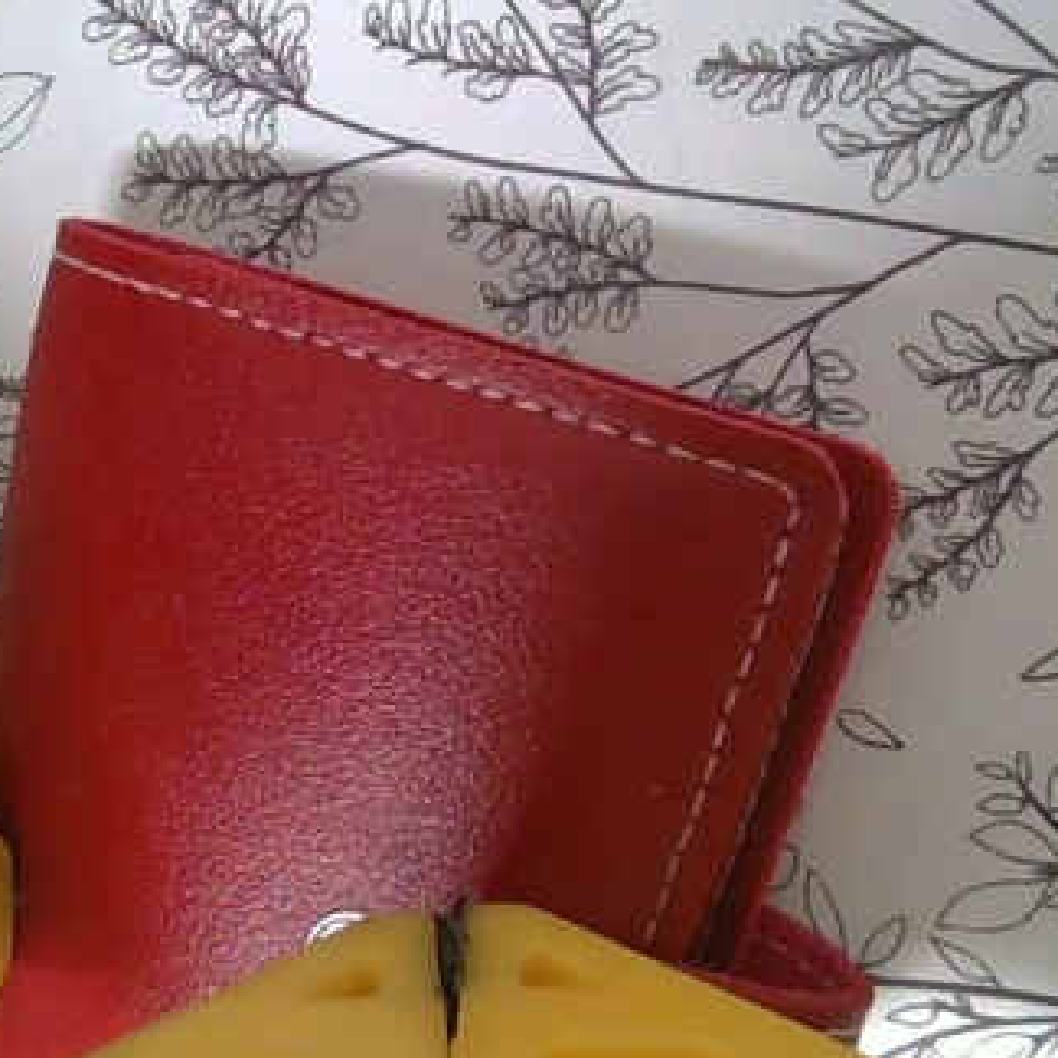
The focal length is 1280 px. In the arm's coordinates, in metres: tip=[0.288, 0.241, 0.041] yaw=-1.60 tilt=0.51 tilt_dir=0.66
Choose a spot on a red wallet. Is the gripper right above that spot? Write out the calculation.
Red wallet: pixel (390, 612)
Where the gripper would land: (495, 914)
Offset right in the picture ≈ -0.008 m
Offset up in the picture ≈ 0.025 m
Picture right, in the arm's axes = (cos(yaw), sin(yaw)) = (cos(-1.60), sin(-1.60)) = (-0.029, -1.000)
Picture up, in the arm's axes = (-sin(yaw), cos(yaw)) = (1.000, -0.029)
Move = offset right × picture right + offset up × picture up = -0.008 × (-0.029, -1.000) + 0.025 × (1.000, -0.029) = (0.025, 0.007) m
Target = tip + move = (0.288, 0.241) + (0.025, 0.007) = (0.313, 0.248) m
Length of the move = √(0.025² + 0.007²) = 0.026 m
Lined up (within 0.02 m)? 0.026 ≥ 0.02, so no
